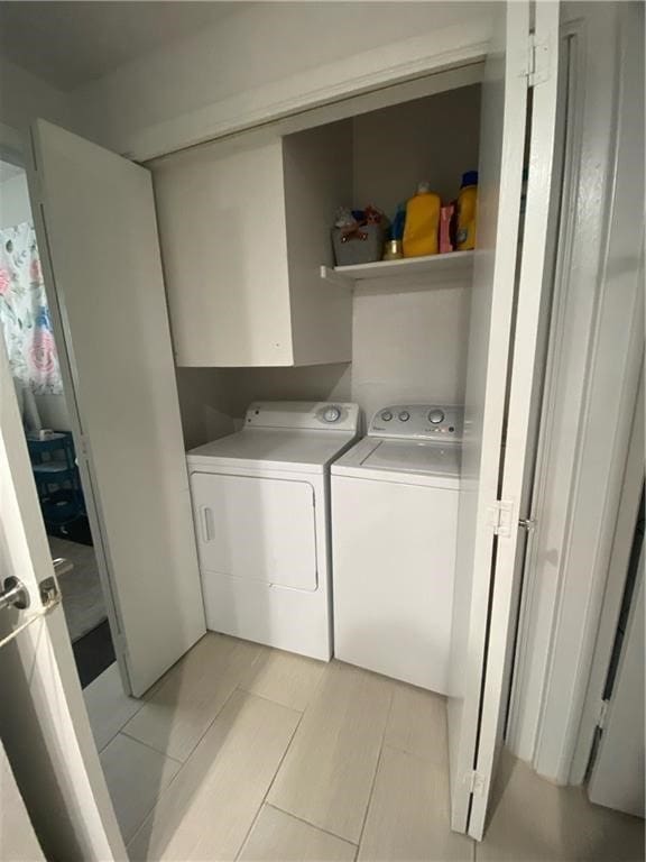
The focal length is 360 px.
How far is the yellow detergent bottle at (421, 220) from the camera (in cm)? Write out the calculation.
Endpoints: (424, 183), (419, 257)
Actual size ≈ 33.1 cm
Size in the image = √((424 − 419)² + (257 − 183)²) = 74 px
Depth = focal length × actual size ÷ size in the image = 360 × 33.1 ÷ 74 = 161.0 cm
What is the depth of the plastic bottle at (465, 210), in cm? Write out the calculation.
Endpoints: (468, 171), (466, 250)
Actual size ≈ 33.2 cm
Size in the image = √((468 − 466)² + (250 − 171)²) = 79 px
Depth = focal length × actual size ÷ size in the image = 360 × 33.2 ÷ 79 = 151.3 cm
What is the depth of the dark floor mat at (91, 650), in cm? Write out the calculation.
Endpoints: (106, 620), (84, 689)
Actual size ≈ 37.9 cm
Size in the image = √((106 − 84)² + (689 − 620)²) = 72 px
Depth = focal length × actual size ÷ size in the image = 360 × 37.9 ÷ 72 = 189.5 cm
